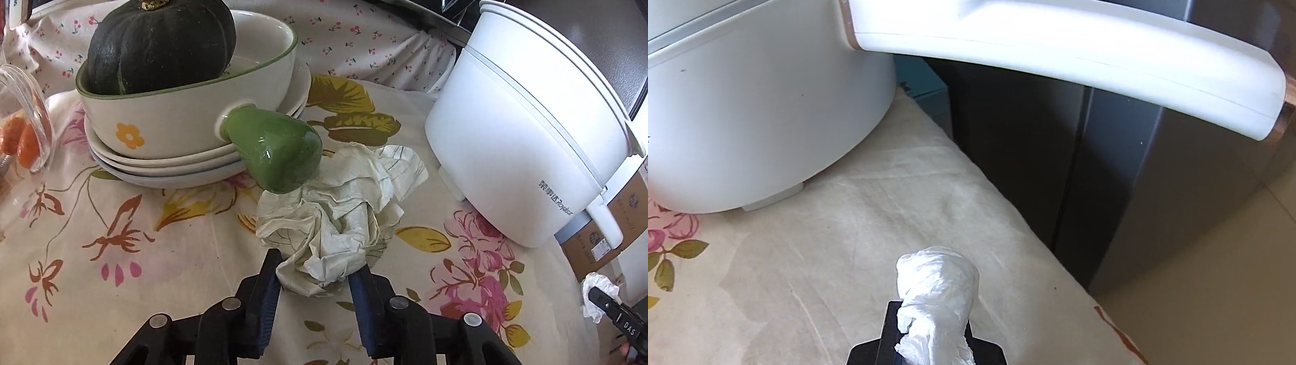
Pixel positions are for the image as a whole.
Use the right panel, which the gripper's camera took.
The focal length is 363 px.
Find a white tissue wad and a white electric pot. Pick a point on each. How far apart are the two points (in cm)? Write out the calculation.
White tissue wad: at (939, 315), depth ≈ 9.8 cm
White electric pot: at (724, 82), depth ≈ 14.3 cm
Difference in the image plane ≈ 13.2 cm
Depth difference = 14.3 - 9.8 = 4.5 cm
Straight-line distance = √(difference in the image plane² + depth difference²) = √(13.2² + 4.5²) = 13.9 cm
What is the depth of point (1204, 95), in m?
0.11
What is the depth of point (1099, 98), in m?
0.25
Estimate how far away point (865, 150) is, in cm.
23.3
